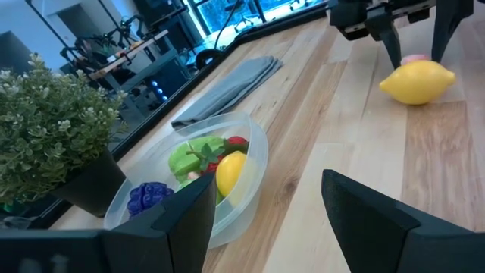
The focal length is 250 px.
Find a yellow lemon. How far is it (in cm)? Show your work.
Position in the image: (418, 82)
Edge pixels: (403, 65), (433, 99)
Size in pixels = √((433 − 403)² + (99 − 65)²) = 45 px
Real size ≈ 4.4 cm
Depth = focal length × real size ÷ size in pixels = 250 × 4.4 ÷ 45 = 24.4 cm
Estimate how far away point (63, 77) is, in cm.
28.6
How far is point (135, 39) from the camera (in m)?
3.52
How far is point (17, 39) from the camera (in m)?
3.18
